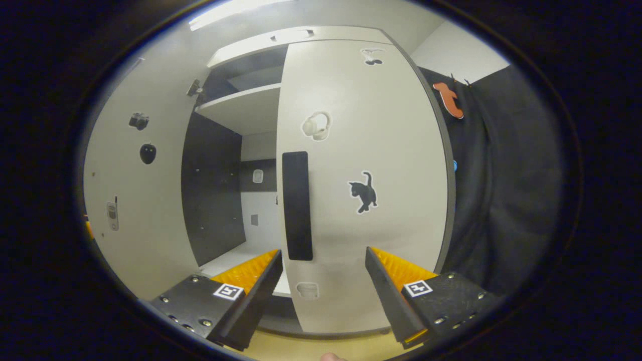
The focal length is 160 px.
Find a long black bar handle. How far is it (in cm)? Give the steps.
Pixel: (295, 158)
Endpoints: (283, 207), (309, 205)
Span in the image = √((309 − 283)² + (207 − 205)²) = 26 px
Physical span ≈ 3.0 cm
Distance = focal length × physical span ÷ span in the image = 160 × 3.0 ÷ 26 = 18.5 cm
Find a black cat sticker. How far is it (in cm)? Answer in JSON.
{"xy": [362, 191], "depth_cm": 20.1}
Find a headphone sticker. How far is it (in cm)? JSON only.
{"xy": [315, 127], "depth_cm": 20.8}
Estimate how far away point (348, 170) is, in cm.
20.4
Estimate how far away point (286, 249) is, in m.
0.205
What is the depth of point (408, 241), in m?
0.193
